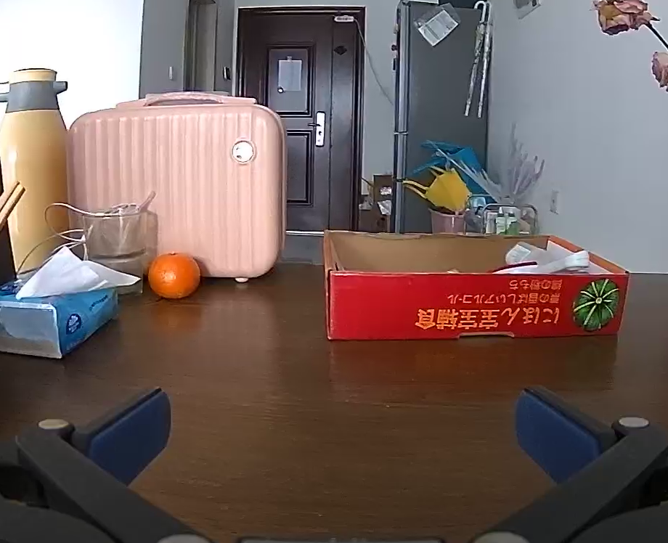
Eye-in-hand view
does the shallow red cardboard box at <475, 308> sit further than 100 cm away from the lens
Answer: No
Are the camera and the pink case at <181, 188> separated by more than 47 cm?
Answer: Yes
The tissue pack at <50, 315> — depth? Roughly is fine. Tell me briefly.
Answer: Roughly 45 cm from the viewpoint.
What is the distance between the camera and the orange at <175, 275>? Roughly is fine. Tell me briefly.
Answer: Estimated at 64 cm.
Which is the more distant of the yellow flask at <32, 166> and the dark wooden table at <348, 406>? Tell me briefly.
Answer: The yellow flask, it's more distant.
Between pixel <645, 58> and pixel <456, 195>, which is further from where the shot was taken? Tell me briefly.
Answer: Pixel <456, 195>, by depth.
